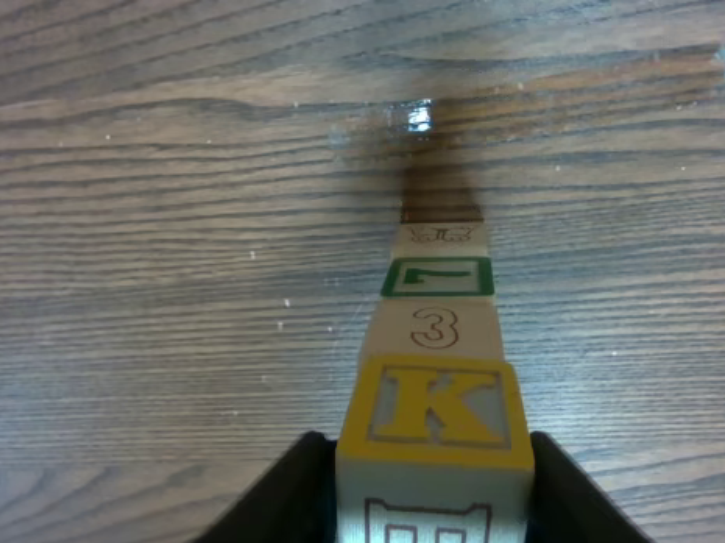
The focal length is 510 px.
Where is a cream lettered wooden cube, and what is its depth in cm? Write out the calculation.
Pixel: (434, 453)
Edges: (335, 457), (532, 457)
Size in pixels = 532 − 335 = 197 px
Physical size ≈ 2.9 cm
Distance = focal length × physical size ÷ size in pixels = 510 × 2.9 ÷ 197 = 7.5 cm
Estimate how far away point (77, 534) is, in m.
0.27
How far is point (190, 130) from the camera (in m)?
0.18
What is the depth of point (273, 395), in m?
0.22
